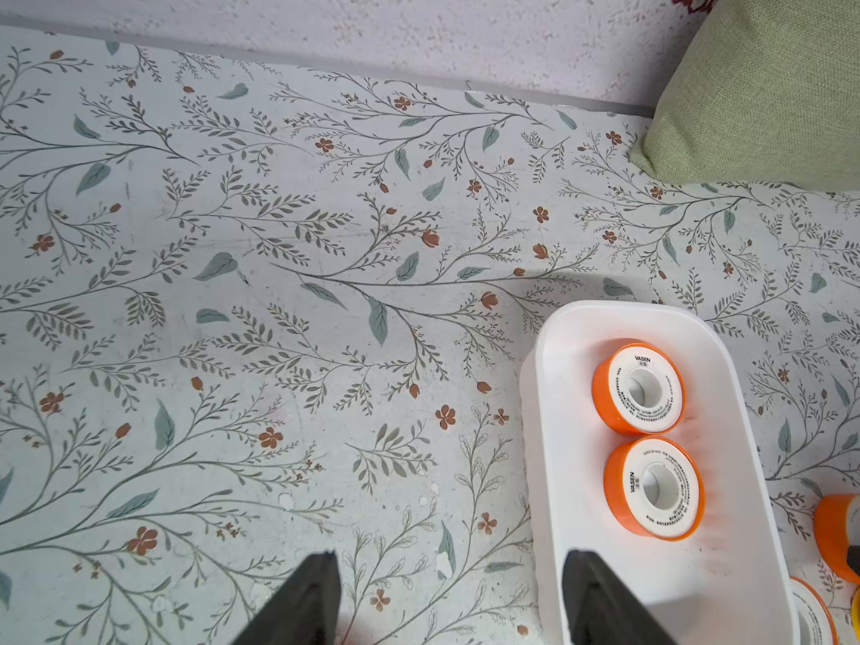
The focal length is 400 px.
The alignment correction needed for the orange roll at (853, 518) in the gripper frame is 32.4 cm to the right and 17.9 cm down.
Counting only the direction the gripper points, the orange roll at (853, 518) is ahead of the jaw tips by 17.2 cm.
